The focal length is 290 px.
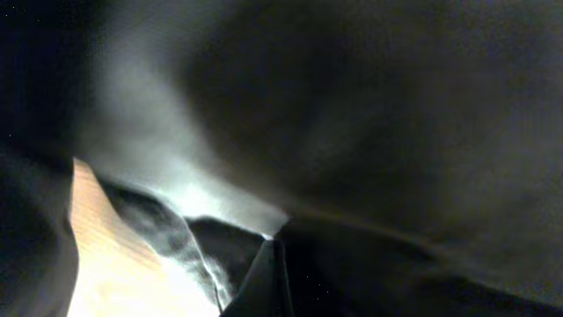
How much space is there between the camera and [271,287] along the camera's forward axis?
66mm
